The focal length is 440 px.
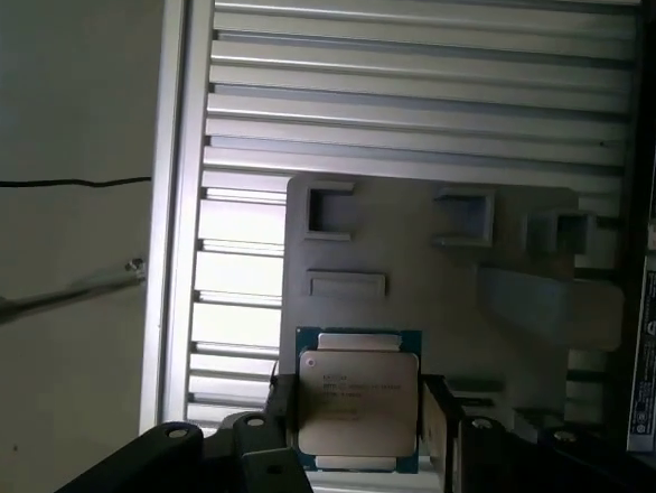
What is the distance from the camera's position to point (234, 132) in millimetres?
336

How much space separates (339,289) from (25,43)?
4.338ft

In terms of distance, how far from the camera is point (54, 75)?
1.181 meters

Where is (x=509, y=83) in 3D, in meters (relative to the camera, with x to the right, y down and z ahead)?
(0.136, -0.122, 0.334)

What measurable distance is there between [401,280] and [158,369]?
19.8 centimetres

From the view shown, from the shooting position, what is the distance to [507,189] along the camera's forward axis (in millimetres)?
330

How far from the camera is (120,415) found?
120.2 cm

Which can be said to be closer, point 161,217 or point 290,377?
point 290,377

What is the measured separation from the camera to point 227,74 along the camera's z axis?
13.18 inches

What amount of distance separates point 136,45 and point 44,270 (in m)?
0.657

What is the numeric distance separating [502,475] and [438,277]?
242 mm

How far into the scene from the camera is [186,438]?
0.099m

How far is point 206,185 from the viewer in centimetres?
33.7

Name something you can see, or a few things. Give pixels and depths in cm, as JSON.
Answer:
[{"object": "grey plate", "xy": [412, 251], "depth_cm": 33.0}, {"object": "chip", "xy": [358, 401], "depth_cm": 15.6}, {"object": "ribbed metal table", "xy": [412, 82], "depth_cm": 33.4}]

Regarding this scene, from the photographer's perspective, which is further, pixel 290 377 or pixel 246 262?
pixel 246 262

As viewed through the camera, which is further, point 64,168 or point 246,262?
point 64,168

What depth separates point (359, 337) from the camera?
0.161 metres

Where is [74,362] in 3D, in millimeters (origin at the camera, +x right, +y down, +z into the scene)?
(-698, 319, 1195)
